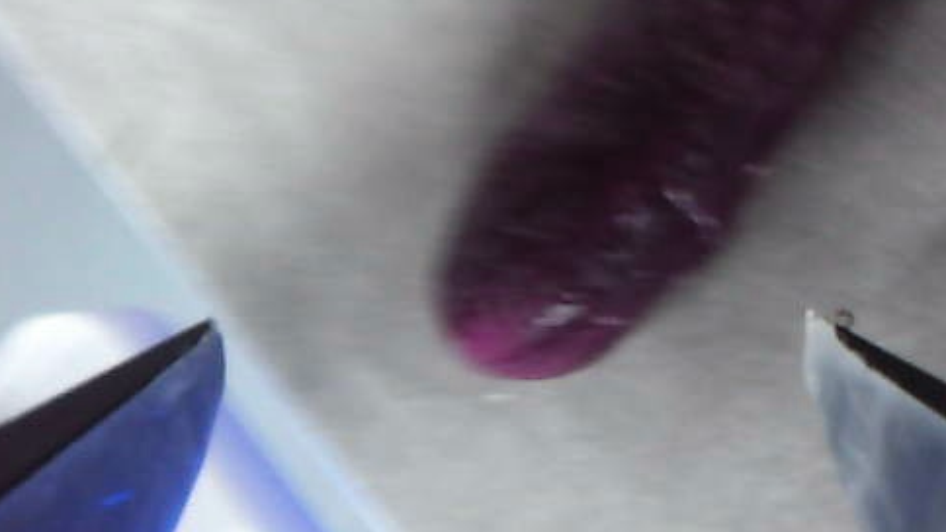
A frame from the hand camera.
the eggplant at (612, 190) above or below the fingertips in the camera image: Above.
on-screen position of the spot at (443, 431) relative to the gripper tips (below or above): Below.
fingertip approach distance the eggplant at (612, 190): 0.02 metres.
